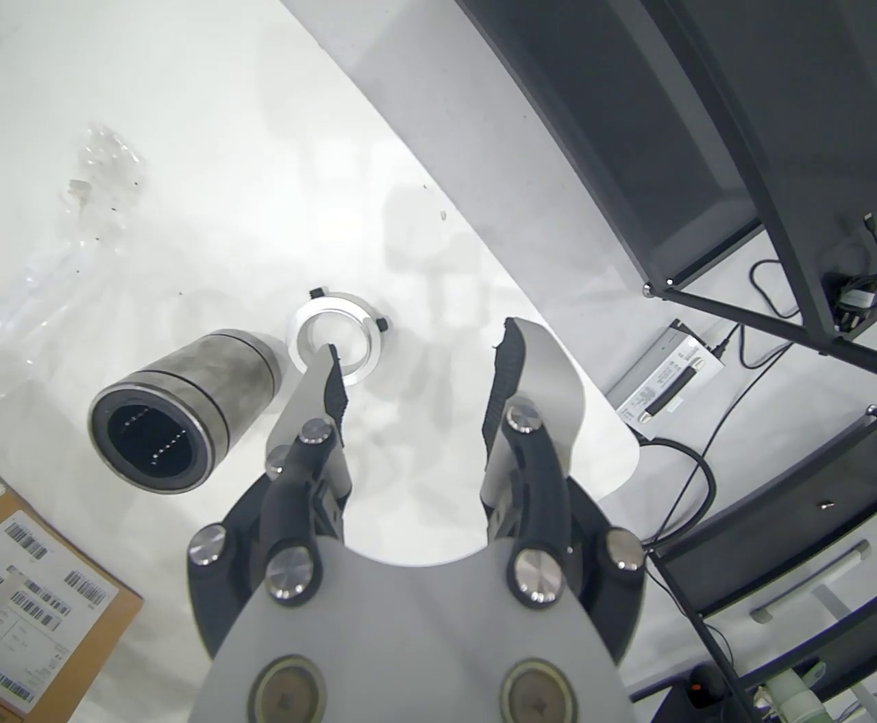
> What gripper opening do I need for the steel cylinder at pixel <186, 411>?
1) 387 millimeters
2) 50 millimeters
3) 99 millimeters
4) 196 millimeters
2) 50 millimeters
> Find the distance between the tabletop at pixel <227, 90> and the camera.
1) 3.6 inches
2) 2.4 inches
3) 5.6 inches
3) 5.6 inches
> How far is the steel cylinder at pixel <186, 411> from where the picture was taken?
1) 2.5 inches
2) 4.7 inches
2) 4.7 inches
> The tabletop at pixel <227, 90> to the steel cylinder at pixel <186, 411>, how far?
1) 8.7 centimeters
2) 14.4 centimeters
2) 14.4 centimeters
